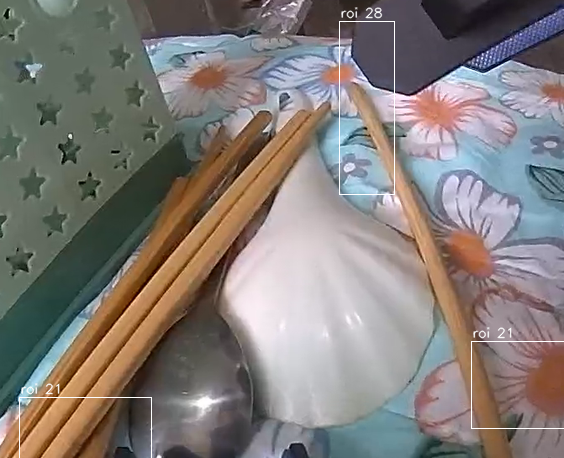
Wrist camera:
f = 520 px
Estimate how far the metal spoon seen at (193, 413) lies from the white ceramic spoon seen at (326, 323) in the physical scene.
around 4.2 cm
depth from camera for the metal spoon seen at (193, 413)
around 12.2 cm
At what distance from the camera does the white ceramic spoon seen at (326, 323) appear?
around 13.4 cm
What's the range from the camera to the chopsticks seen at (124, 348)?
around 13.8 cm
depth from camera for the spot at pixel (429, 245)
around 15.3 cm
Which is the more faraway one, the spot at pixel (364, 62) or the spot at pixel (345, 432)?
the spot at pixel (345, 432)
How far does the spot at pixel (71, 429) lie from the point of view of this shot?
around 11.9 cm
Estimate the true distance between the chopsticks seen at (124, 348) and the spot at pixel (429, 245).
around 9.5 cm
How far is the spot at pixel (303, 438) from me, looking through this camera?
around 12.0 cm
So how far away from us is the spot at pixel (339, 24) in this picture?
around 151.1 cm
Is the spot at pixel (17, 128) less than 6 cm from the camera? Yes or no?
no
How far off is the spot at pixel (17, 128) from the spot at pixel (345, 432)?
around 13.0 cm
